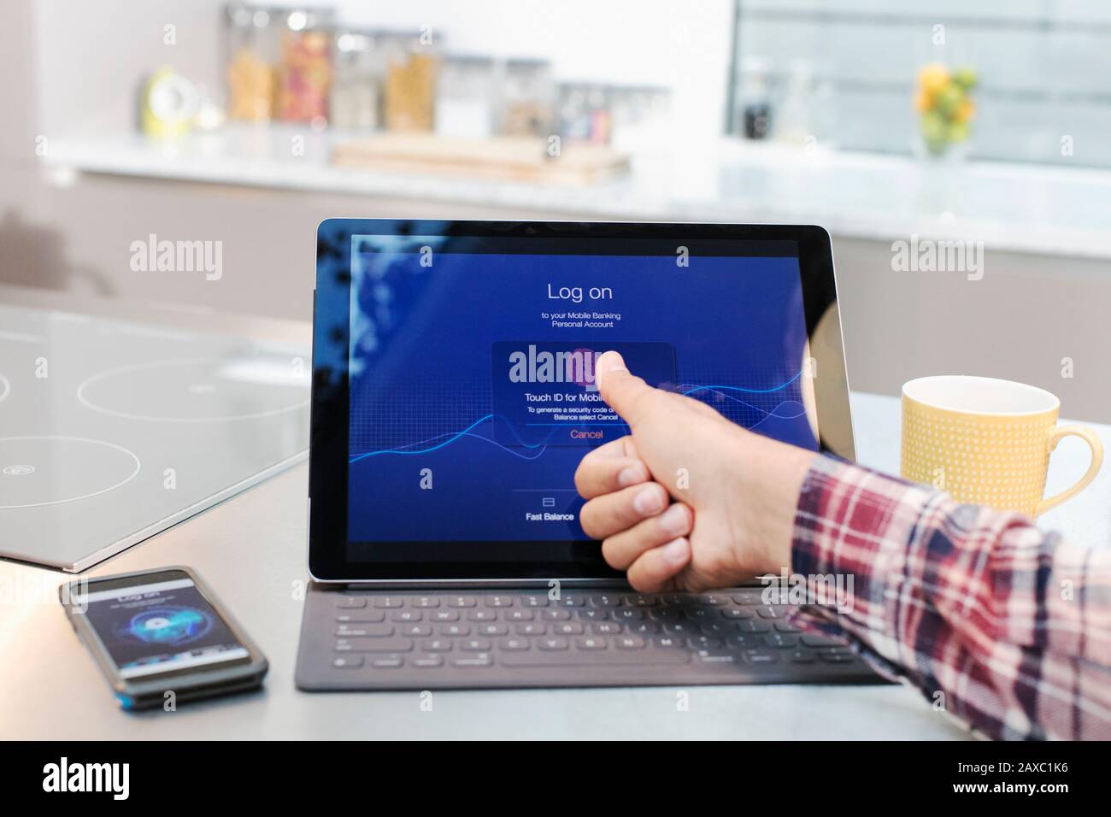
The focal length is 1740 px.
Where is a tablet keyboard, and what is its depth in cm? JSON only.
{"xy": [559, 643], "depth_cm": 89.8}
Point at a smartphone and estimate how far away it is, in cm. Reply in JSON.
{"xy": [162, 636], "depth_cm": 88.1}
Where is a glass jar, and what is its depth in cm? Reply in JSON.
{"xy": [306, 67], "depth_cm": 294.2}
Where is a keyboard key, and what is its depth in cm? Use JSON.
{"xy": [595, 658], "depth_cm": 88.7}
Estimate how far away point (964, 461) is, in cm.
100.0
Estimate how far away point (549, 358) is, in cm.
100.2
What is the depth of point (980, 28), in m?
2.697
